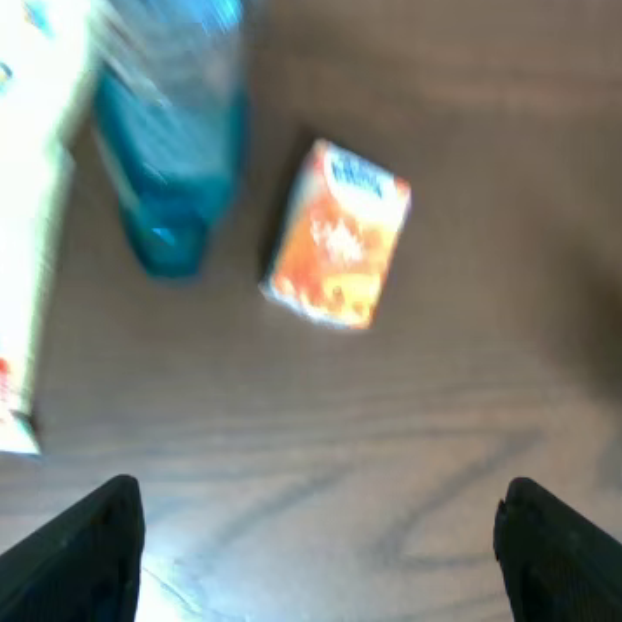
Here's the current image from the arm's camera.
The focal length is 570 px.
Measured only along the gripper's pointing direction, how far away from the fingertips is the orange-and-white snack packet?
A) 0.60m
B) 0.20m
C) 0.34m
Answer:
B
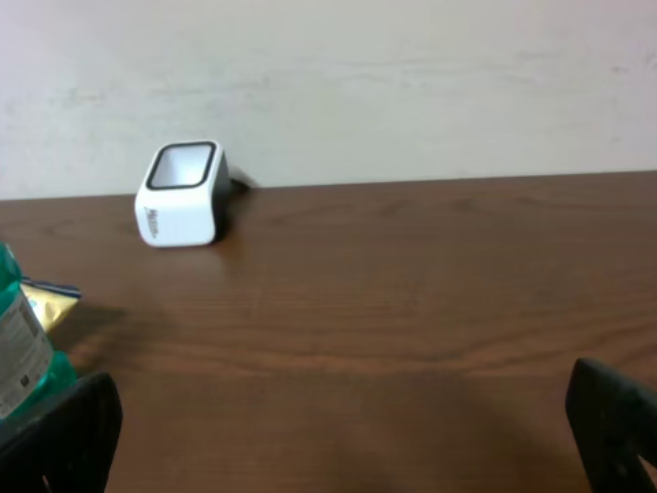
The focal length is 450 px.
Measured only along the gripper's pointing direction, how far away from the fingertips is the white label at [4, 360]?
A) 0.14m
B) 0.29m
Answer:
A
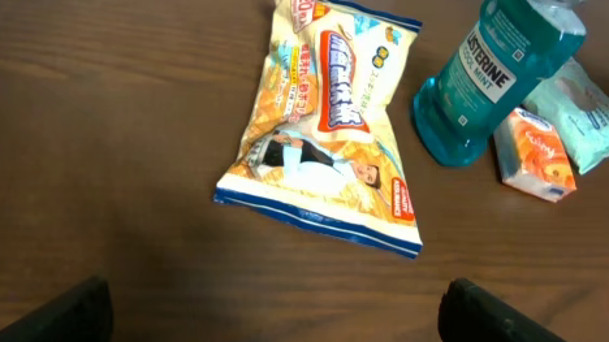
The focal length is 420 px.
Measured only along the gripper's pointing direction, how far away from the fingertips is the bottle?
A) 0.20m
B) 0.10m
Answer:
A
